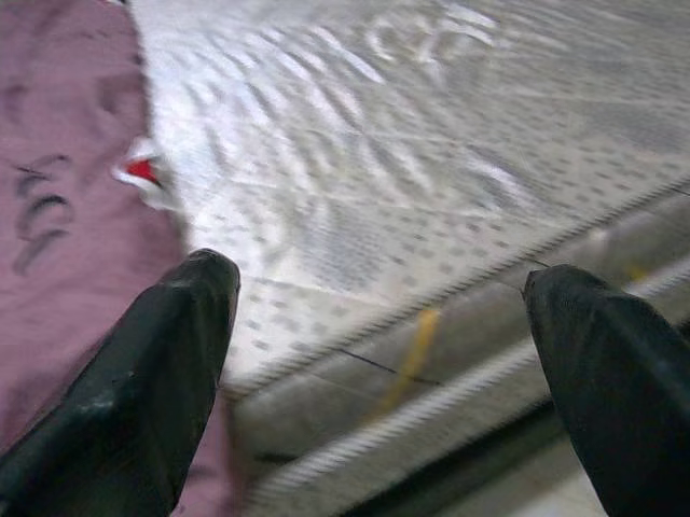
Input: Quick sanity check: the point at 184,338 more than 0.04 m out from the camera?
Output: Yes.
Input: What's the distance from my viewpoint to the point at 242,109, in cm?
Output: 51 cm.
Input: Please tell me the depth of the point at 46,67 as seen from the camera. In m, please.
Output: 0.60 m.
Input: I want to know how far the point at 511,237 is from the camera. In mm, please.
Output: 327 mm.
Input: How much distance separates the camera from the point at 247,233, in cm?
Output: 36 cm.
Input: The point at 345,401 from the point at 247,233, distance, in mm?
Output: 156 mm.
